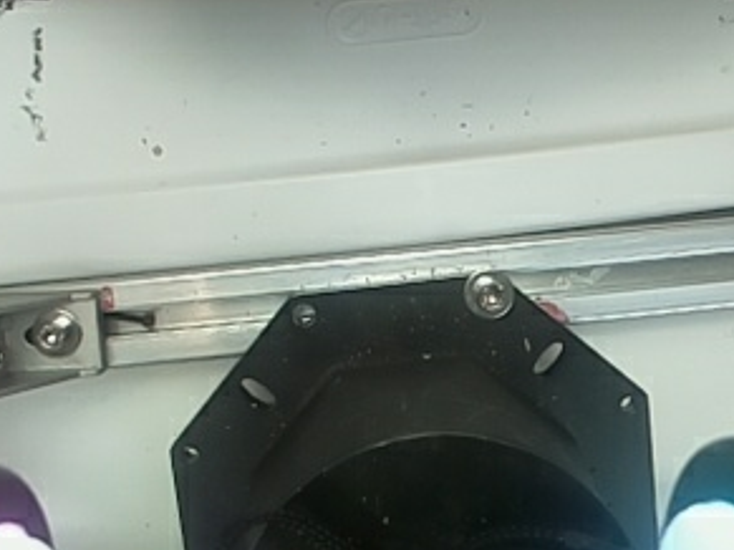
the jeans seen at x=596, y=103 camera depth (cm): not in view
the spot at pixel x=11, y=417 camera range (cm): 31.1
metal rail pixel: x=573, y=281
